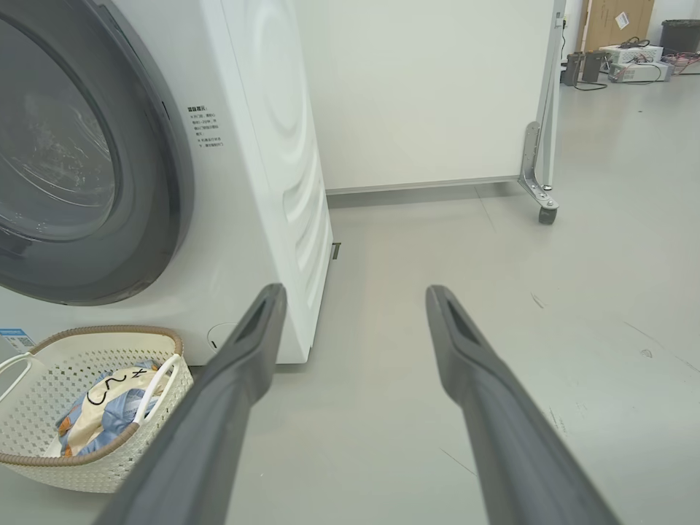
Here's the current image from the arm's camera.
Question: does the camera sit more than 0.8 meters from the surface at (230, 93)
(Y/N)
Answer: N

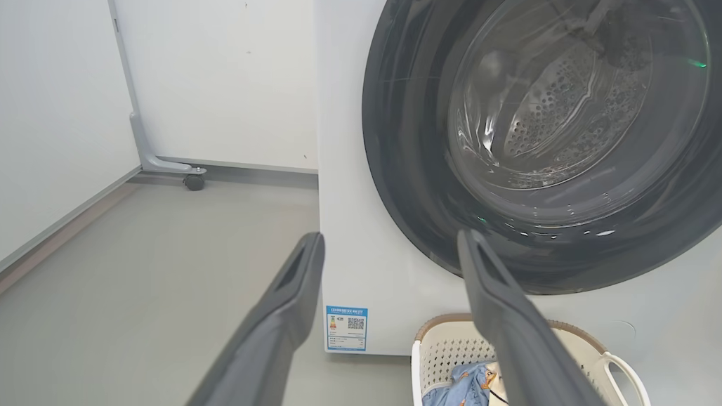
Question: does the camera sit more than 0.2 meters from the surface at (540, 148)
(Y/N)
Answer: Y

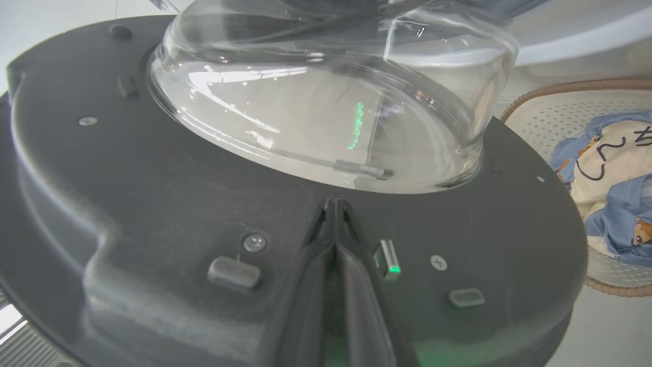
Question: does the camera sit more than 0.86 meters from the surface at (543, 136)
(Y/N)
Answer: N

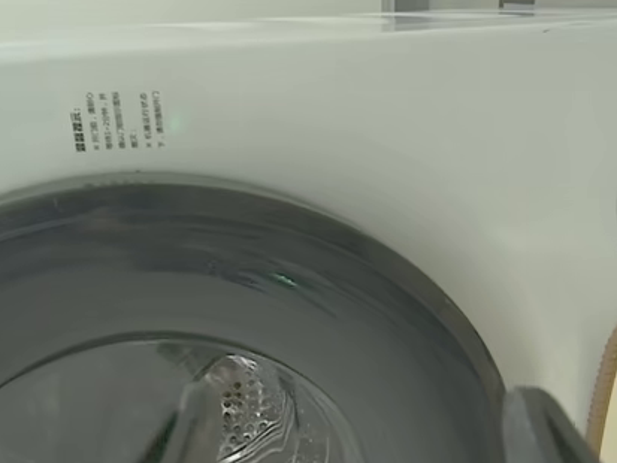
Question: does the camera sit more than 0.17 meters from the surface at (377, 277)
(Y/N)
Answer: Y

